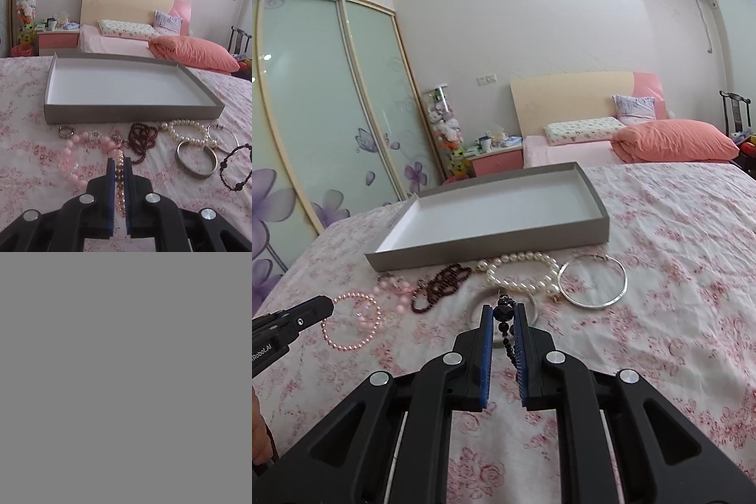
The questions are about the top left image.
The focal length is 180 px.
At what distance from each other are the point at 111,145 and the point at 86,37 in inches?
64.30

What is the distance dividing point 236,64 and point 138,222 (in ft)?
5.476

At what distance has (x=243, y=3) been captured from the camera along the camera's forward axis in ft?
6.945

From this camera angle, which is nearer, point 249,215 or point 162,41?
point 249,215

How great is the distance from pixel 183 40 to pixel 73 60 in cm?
118.3

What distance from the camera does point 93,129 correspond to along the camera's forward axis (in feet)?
0.839

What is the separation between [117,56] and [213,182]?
342 millimetres

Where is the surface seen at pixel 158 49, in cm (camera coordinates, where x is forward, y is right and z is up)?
(150.2, 29.4, 68.6)

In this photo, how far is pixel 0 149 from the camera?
0.191 meters

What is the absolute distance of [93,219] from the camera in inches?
2.52

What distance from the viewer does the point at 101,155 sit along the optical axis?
0.224 meters

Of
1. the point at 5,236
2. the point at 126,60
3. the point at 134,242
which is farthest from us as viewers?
the point at 126,60

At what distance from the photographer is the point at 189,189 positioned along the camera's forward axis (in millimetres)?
207

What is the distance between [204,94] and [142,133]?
0.677 feet

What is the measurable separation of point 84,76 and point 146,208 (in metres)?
0.342

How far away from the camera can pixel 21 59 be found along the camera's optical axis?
1.290 feet

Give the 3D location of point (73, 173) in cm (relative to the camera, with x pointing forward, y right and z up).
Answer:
(18.5, -5.7, -5.2)

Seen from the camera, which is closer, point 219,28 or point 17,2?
point 17,2

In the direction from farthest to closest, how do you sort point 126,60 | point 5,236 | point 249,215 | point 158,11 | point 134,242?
point 158,11 > point 126,60 > point 249,215 > point 134,242 > point 5,236

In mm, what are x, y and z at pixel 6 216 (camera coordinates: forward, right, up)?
(135, -118, -93)

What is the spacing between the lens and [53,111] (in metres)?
0.229

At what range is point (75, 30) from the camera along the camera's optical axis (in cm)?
168.4

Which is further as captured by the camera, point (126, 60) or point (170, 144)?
point (126, 60)
